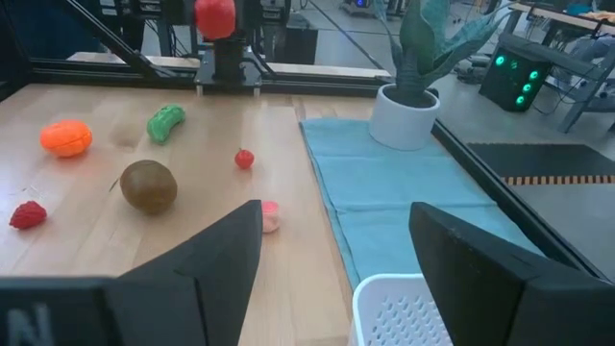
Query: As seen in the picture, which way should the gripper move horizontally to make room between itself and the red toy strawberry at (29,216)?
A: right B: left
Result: A
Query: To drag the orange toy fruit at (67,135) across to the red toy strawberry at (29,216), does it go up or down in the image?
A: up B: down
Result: B
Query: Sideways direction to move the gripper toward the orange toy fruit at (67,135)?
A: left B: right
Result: A
